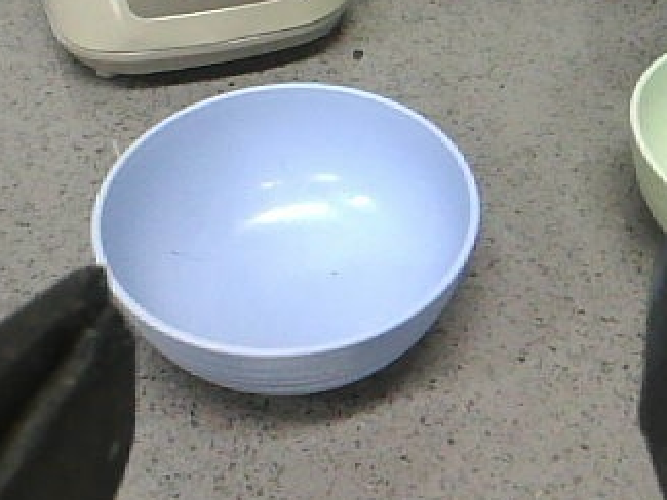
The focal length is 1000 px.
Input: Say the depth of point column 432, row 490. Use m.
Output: 0.34
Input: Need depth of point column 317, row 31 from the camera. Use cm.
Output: 49
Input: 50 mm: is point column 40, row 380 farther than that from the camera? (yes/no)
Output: yes
